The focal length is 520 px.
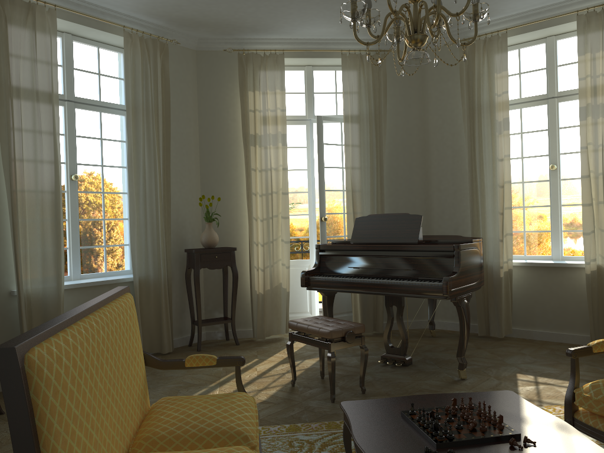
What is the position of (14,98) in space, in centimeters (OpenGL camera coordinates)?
(-249, 111, -453)

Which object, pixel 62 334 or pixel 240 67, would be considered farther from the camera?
pixel 240 67

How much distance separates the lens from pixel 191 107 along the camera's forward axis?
6223 mm

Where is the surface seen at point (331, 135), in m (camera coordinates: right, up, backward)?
(0.37, 1.14, -6.58)

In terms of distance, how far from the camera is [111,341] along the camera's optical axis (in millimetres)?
1991

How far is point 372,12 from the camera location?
267cm

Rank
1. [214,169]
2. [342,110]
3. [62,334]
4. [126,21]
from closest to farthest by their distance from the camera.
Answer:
[62,334] → [126,21] → [214,169] → [342,110]

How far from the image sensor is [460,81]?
240 inches

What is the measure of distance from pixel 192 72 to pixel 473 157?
345cm

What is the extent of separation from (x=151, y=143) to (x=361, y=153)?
2.45 m

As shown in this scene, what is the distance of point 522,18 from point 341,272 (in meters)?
3.49

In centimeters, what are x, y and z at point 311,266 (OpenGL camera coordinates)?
(13, -52, -675)

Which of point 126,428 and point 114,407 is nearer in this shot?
point 114,407

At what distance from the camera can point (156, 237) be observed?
5.57 meters

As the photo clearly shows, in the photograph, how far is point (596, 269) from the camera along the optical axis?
531cm

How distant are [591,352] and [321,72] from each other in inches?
198

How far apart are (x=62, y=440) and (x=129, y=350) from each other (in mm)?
834

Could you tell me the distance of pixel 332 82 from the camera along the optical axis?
6.79 meters

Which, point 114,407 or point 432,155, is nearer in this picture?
point 114,407

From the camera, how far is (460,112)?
248 inches

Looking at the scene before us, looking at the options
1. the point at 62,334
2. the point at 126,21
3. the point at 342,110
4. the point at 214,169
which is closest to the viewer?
the point at 62,334

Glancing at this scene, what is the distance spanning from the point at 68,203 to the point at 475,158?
446 centimetres

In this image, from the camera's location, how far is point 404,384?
14.3 ft
